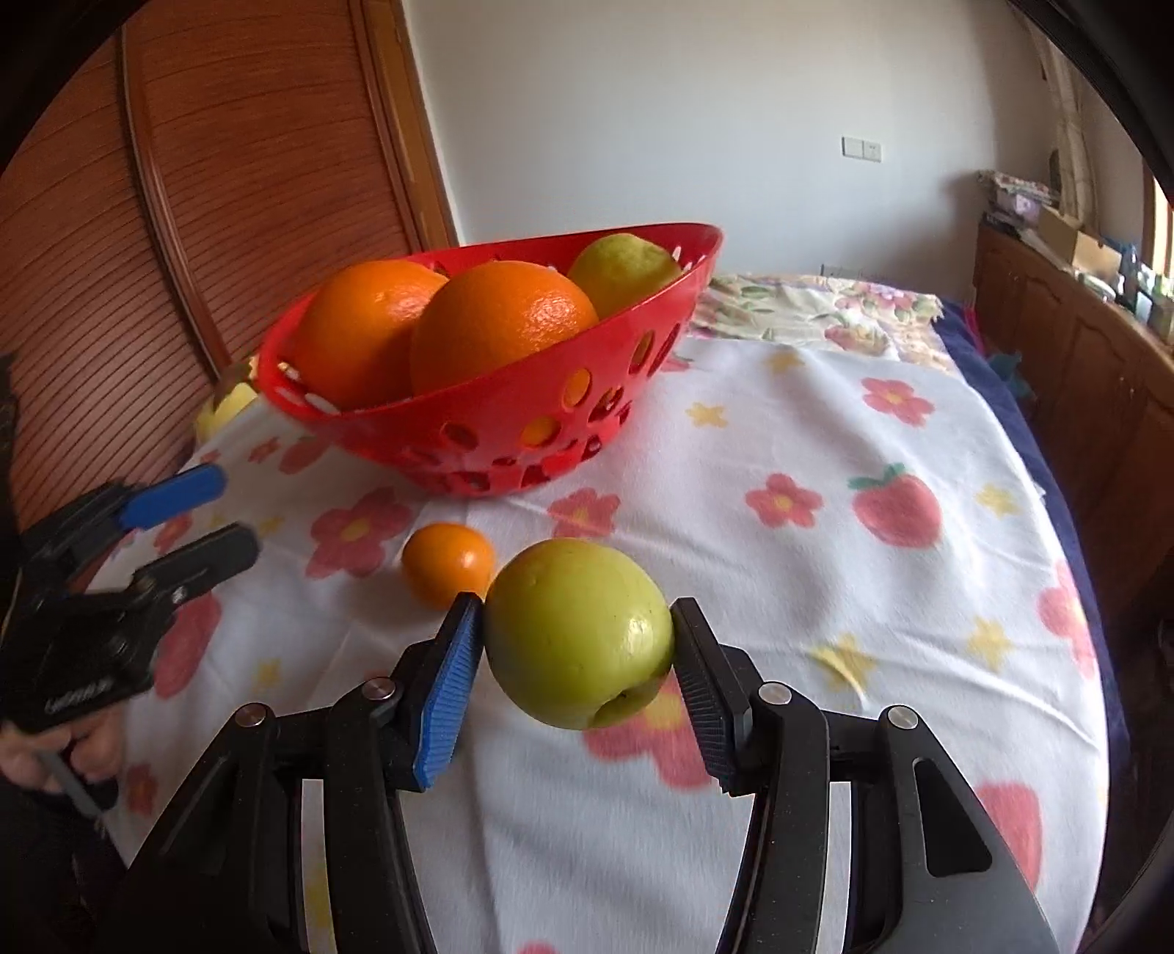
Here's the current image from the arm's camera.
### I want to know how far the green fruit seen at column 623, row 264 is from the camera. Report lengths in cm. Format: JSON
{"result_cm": 18.3}

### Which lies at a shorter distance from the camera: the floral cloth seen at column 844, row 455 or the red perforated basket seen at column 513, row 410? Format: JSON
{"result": "red perforated basket"}

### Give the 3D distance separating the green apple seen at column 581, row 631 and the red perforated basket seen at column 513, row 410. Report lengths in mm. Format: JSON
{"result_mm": 76}

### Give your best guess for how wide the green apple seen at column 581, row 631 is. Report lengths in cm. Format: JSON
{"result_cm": 4.5}

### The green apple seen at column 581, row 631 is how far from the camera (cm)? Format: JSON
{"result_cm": 9.4}

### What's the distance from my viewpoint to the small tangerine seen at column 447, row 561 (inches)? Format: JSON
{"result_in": 6.3}

